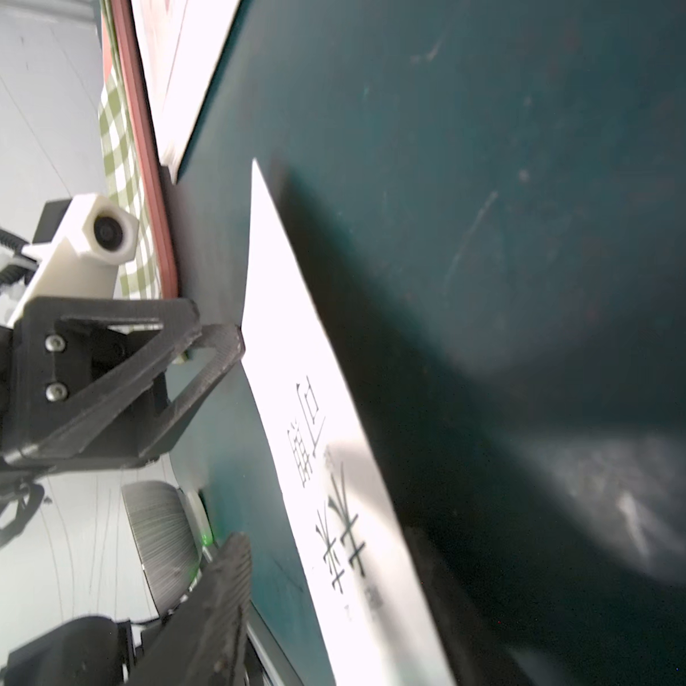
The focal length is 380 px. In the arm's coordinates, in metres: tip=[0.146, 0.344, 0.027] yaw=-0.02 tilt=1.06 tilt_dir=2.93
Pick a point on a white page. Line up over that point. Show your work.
White page: pixel (299, 363)
Going straight down, the gripper lands at: (394, 519)
Error right in the picture ~ -0.035 m
Error up in the picture ~ 0.034 m
Picture right, in the arm's axes = (cos(yaw), sin(yaw)) = (cos(-0.02), sin(-0.02)) = (1.000, -0.020)
Picture up, in the arm's axes = (-sin(yaw), cos(yaw)) = (0.020, 1.000)
Move = error right * picture right + error up * picture up = -0.035 * (1.000, -0.020) + 0.034 * (0.020, 1.000) = (-0.034, 0.035) m
Target = tip + move = (0.146, 0.344) + (-0.034, 0.035) = (0.112, 0.379) m
Distance to move = sqrt((-0.034)**2 + 0.035**2) = 0.049 m
Lined up to begin with (within 0.02 m)? 0.049 >= 0.02, so no
